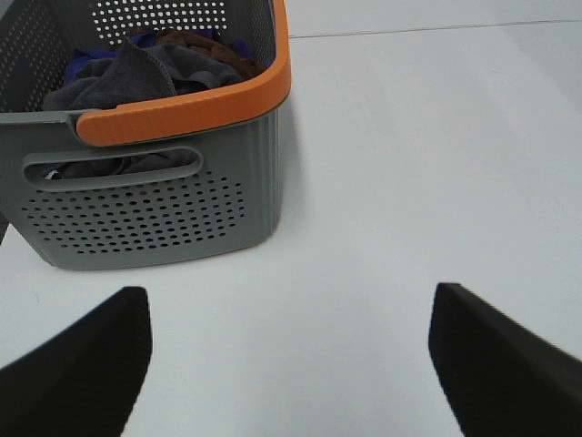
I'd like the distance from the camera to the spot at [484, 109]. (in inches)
22.7 in
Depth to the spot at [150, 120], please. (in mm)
282 mm
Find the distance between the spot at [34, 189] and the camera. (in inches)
13.0 in
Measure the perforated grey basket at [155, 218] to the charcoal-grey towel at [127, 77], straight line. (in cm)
15.5 cm
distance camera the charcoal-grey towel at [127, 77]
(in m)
0.434 m
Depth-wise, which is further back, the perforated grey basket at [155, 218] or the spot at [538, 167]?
The spot at [538, 167]
